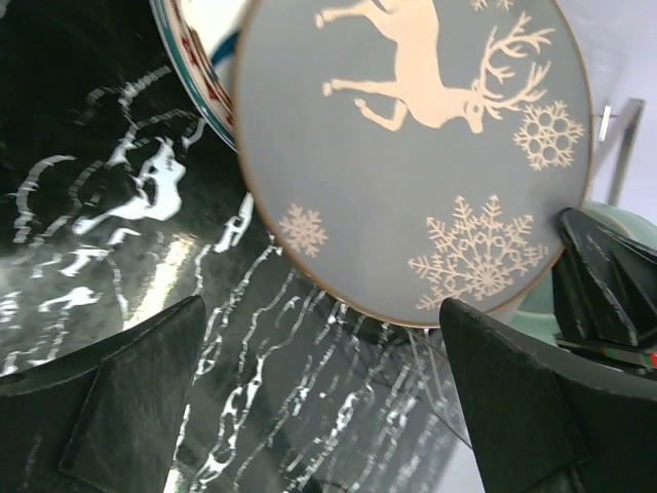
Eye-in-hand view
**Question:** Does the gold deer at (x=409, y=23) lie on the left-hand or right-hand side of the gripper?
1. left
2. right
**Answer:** 2

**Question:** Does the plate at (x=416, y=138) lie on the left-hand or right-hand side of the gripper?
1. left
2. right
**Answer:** 2

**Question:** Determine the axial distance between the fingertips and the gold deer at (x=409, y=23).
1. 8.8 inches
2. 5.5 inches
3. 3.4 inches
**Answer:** 2

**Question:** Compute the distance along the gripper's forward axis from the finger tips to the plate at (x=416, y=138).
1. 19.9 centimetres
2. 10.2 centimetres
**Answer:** 2

